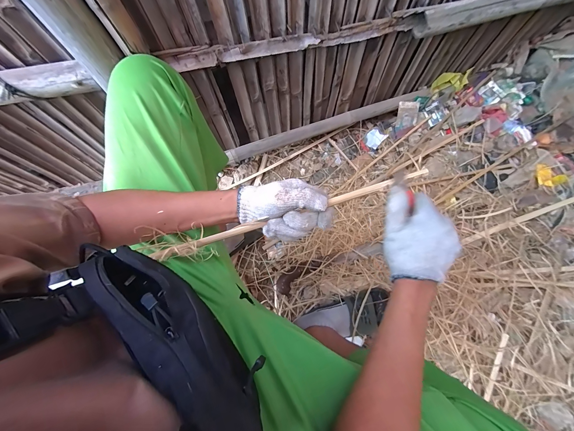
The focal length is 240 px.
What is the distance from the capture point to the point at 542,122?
85.1 cm

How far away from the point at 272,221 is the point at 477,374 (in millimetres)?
768

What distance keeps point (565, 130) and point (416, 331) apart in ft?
3.497

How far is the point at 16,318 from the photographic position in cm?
17.8

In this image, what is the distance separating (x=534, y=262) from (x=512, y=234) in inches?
4.11

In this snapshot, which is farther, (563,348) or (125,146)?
(563,348)

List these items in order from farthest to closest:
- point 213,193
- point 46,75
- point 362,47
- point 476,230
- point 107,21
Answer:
point 476,230 > point 362,47 > point 46,75 > point 107,21 > point 213,193

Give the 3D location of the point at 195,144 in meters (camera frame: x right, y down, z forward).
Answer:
(-0.181, -0.139, 0.479)

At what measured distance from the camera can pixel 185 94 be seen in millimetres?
453

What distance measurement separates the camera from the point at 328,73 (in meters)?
0.692

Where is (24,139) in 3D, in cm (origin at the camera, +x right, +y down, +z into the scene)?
(-70.2, -20.2, 65.2)

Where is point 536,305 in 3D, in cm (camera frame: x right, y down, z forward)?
(75.1, 26.9, 73.2)

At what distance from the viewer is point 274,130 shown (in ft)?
2.726

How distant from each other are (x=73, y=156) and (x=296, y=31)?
74.4cm

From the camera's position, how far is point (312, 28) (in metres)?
0.564

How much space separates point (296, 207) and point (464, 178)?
75.9 centimetres

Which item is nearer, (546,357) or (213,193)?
(213,193)

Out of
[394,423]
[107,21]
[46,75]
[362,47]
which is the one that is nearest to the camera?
[394,423]

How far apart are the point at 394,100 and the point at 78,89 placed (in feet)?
3.052

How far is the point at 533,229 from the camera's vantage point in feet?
2.555

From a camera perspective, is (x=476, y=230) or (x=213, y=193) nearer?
(x=213, y=193)

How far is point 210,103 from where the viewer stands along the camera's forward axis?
66.4 cm

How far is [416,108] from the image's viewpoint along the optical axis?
34.93 inches
